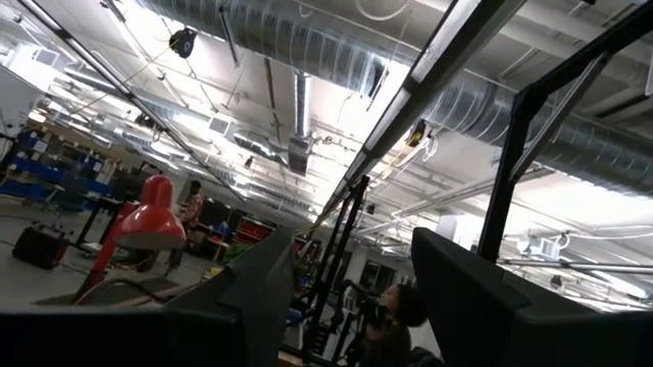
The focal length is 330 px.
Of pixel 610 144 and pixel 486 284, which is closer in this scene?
pixel 486 284

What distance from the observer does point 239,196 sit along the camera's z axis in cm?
603.7

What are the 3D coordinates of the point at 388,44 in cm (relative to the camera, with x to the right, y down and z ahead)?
(42.6, -101.5, 234.9)

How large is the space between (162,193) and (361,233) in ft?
17.195

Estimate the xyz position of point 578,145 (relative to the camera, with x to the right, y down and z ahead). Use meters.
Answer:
(1.798, -0.296, 2.354)

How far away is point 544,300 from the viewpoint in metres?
0.062

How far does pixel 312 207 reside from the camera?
604.6cm

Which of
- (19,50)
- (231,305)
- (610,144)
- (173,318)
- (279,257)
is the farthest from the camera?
(19,50)

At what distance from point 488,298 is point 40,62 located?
6.784 m

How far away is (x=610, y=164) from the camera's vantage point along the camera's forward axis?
7.818 feet

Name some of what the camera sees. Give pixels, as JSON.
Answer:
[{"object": "person", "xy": [393, 321]}]

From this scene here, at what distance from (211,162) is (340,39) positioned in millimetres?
4266

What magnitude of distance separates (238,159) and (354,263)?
9.026 ft

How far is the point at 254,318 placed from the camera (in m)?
0.062

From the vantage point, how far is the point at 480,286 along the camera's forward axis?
0.068 metres

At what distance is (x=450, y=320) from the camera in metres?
0.082

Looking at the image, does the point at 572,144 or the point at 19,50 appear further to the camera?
the point at 19,50

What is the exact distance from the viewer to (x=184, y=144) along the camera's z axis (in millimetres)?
5711
